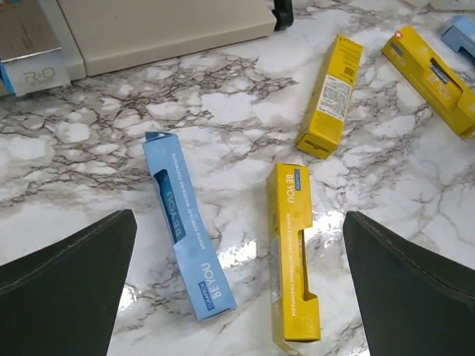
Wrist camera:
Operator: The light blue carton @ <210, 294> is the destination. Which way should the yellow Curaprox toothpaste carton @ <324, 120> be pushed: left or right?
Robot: left
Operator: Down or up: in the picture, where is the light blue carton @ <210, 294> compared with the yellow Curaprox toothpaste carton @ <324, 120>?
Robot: down
